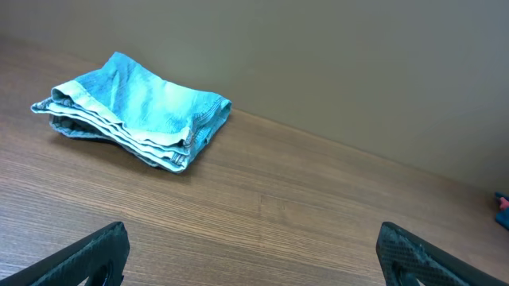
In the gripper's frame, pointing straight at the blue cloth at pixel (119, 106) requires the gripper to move down.
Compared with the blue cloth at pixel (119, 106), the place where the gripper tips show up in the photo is lower.
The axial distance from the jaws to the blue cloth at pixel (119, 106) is 12.0 in.
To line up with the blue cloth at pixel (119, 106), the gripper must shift left.
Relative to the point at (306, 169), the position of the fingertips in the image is lower.
